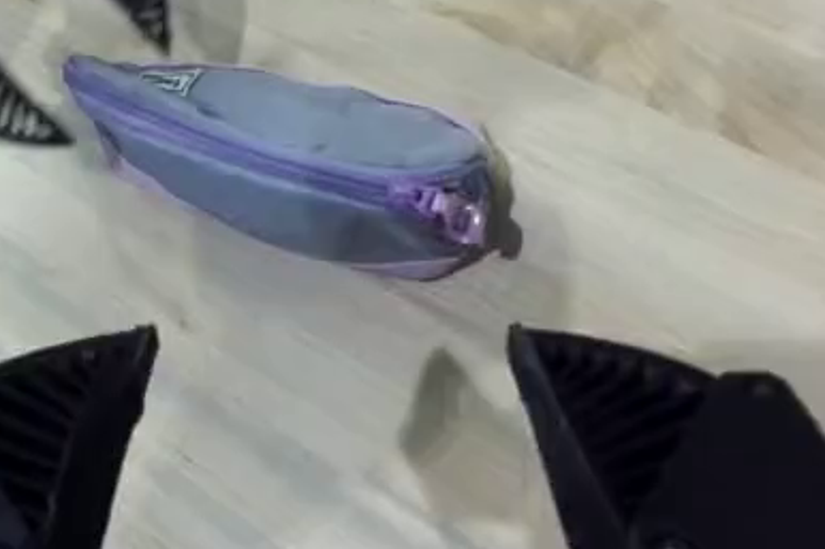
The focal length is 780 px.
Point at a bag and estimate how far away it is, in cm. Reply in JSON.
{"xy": [298, 157], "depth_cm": 31.9}
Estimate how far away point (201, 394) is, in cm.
43.5
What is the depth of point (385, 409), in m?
0.397
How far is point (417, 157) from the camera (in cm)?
32.9
